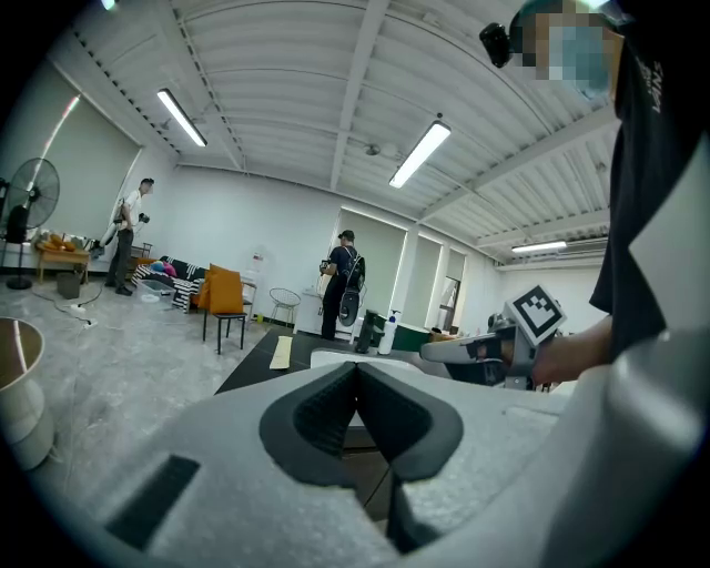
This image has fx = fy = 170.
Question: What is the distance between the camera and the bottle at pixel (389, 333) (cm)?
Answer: 72

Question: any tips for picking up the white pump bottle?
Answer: Grip it around the body and keep it upright, without pressing on the pump top.

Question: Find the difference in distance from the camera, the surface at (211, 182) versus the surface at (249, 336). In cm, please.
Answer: 52

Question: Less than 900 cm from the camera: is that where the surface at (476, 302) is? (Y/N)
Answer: Y

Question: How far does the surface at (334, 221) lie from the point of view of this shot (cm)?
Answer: 325

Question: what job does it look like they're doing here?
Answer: Unclear, maybe recording handheld-gripper demos

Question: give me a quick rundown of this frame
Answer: A wrist-view fisheye shot of a bright white room with black gripper fingers up front, a masked person at the right holding a device with a square marker, and two more people standing further back.

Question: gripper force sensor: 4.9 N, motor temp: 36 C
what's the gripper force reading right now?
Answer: 4.9 N

